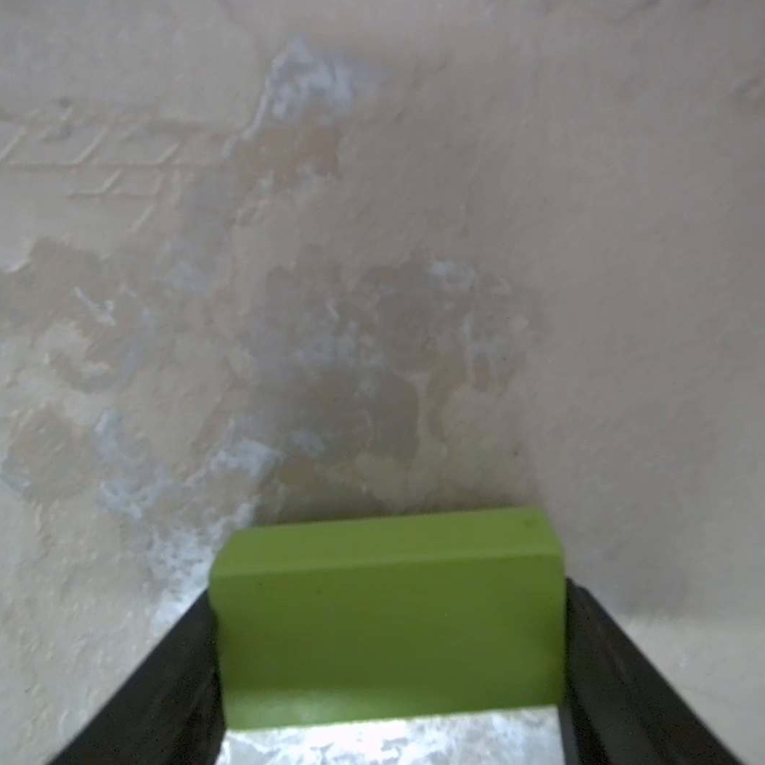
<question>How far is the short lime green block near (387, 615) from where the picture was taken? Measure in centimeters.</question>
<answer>8.3</answer>
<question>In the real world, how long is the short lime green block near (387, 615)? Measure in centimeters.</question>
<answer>6.0</answer>
